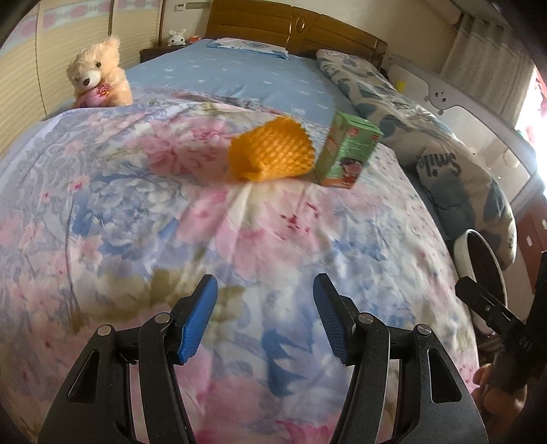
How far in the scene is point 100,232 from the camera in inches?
5.59

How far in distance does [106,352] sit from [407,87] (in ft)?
6.570

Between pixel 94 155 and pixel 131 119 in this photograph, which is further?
pixel 131 119

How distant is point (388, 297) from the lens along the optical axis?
0.160 meters

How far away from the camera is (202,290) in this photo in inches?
3.88

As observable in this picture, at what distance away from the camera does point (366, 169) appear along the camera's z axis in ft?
0.924

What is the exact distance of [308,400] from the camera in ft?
0.329

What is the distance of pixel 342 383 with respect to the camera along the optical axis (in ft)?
0.360

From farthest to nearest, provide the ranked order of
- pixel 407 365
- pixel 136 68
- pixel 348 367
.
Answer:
pixel 136 68 → pixel 348 367 → pixel 407 365

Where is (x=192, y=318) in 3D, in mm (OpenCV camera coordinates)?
(-29, 39, 77)

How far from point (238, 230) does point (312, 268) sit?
6.9cm

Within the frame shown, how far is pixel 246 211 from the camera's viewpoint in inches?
7.38

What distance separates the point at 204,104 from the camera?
12.03 inches

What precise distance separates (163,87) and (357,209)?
635mm

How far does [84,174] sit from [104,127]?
0.379 ft

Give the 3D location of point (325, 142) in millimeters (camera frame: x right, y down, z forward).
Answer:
(70, -92, 217)

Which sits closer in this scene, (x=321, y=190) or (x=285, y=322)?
(x=285, y=322)

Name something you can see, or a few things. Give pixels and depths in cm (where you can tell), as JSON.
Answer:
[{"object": "teddy bear", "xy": [97, 73]}, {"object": "floral quilt", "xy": [137, 222], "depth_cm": 15.7}, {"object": "green drink carton", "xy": [349, 154], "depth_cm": 20.2}, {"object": "rolled duvet", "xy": [455, 178]}]
